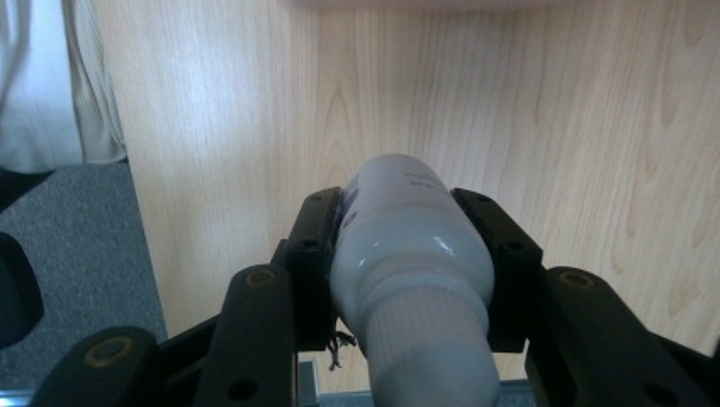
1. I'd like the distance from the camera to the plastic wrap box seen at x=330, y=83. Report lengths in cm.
I can't find the plastic wrap box in this picture.
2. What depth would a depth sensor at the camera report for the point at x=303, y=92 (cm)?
21.5 cm.
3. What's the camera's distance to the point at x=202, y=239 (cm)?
I'd say 24.3 cm.
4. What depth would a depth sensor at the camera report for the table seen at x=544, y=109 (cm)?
23.4 cm, roughly.
